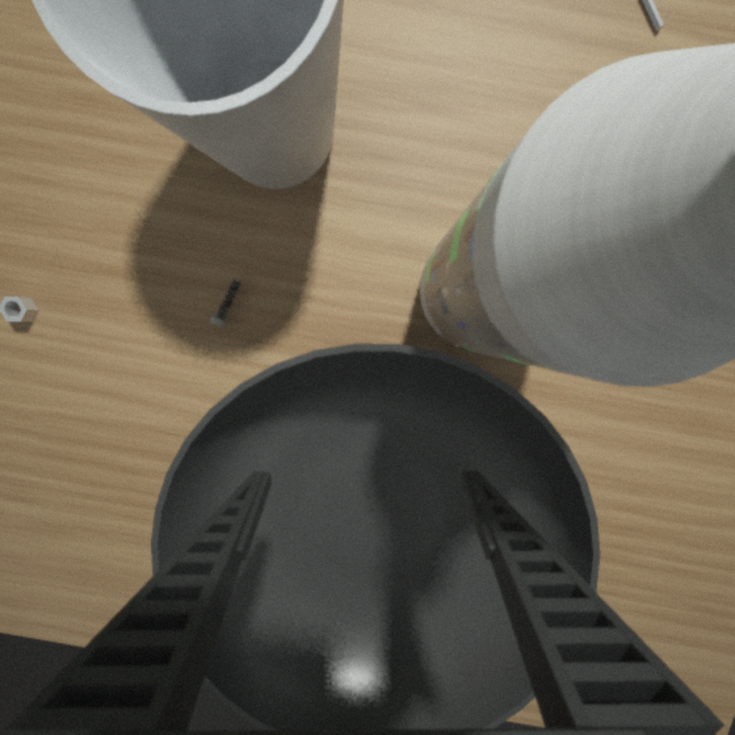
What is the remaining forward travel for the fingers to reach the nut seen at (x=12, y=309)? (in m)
0.090 meters.
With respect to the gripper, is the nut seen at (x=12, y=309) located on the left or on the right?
Left.
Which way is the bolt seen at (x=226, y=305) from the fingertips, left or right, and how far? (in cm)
Left: 7.3 centimeters.
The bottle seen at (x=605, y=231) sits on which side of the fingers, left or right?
Right.
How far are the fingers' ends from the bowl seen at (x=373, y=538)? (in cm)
9.8 centimeters.
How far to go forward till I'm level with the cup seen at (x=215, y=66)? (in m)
0.112 meters.
